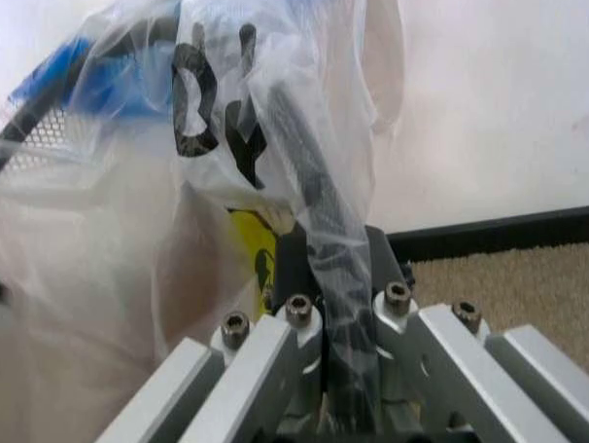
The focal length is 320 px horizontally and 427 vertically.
<question>Which is the more distant of point (549, 181) and point (404, 32)? Reply in plain English.</question>
<answer>Of point (549, 181) and point (404, 32), the one sitting further away is point (549, 181).</answer>
<question>How far into the scene is point (513, 176), counting from the camera, in millimetres? A rough figure will do. Reply in plain English.</question>
<answer>Looking through the camera, point (513, 176) is about 445 mm away.</answer>
<question>Give me the depth of point (378, 71). (Unit: millimetres) A rough figure will do. Reply in plain English.</question>
<answer>Looking through the camera, point (378, 71) is about 391 mm away.</answer>
<question>Pick the nearer of point (508, 163) and point (546, 79). Reply in plain English.</question>
<answer>When point (508, 163) and point (546, 79) are compared by distance to the camera, the closer is point (546, 79).</answer>
<question>What's the range from the camera to point (390, 89), in millimetres? A rough figure will do. Reply in plain English.</question>
<answer>Relative to the camera, point (390, 89) sits at a depth of 401 mm.</answer>
